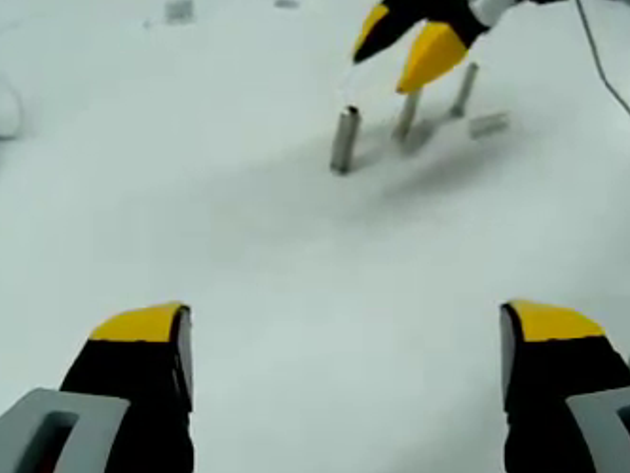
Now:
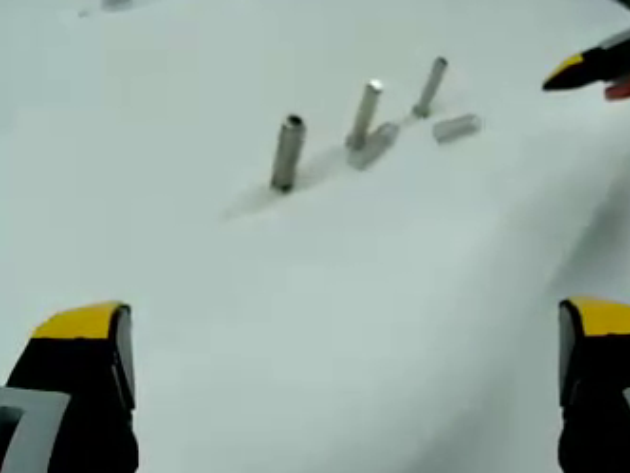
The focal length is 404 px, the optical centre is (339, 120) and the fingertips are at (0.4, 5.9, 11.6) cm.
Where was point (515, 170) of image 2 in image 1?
[543, 162]
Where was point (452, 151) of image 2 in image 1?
[486, 145]
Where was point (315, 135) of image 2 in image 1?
[369, 126]
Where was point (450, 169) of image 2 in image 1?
[485, 162]
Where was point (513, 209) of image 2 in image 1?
[541, 196]
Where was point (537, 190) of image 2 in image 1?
[563, 181]
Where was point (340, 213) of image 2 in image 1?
[388, 200]
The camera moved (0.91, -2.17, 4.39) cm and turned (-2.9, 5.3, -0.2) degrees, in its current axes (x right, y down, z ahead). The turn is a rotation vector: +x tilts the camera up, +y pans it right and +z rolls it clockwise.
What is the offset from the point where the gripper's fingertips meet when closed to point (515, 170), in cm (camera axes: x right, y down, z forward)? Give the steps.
Match in image 1: (543, 162)
Lens distortion: large, but it mostly cancels out here
Corrected for the turn = (543, 162) rotated by (2.9, -5.3, 0.2) degrees = (497, 141)
Parallax in y = 141 - 170 = -29 px
Pixels from centre = 141 - 120 = 21 px
Depth = (focal length * move down - pixels from centre * move ahead) / parallax = (404 * (-2.17) - 21 * 4.39) / (-29) = (-876.68 - 92.19) / (-29) = -968.87 / (-29) = 33.4 cm
Right of the camera ≈ 15.7 cm
Down from the camera ≈ 4.4 cm
Offset = (right, down, depth) - fingertips = (15.7, 4.4, 33.4) - (0.4, 5.9, 11.6) = (15.3, -1.5, 21.8) cm
Is that point where the fingertips would close? no
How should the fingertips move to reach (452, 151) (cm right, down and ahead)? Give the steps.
Match in image 1: (486, 145)
Lens distortion: small
Corrected for the turn = (486, 145) rotated by (2.9, -5.3, 0.2) degrees = (445, 125)
Parallax in y = 125 - 151 = -26 px
Pixels from centre = 125 - 120 = 5 px
Depth = (focal length * move down - pixels from centre * move ahead) / parallax = (404 * (-2.17) - 5 * 4.39) / (-26) = (-876.68 - 21.95) / (-26) = -898.63 / (-26) = 34.6 cm
Right of the camera ≈ 10.0 cm
Down from the camera ≈ 2.7 cm
Offset = (right, down, depth) - fingertips = (10.0, 2.7, 34.6) - (0.4, 5.9, 11.6) = (9.6, -3.2, 23.0) cm
Is that point where the fingertips would close? no
